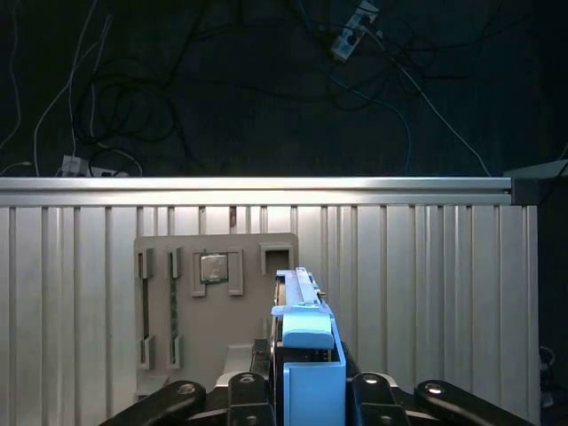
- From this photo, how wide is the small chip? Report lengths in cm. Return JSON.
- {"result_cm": 3}
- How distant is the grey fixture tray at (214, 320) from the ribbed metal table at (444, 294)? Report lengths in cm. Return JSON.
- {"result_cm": 31}
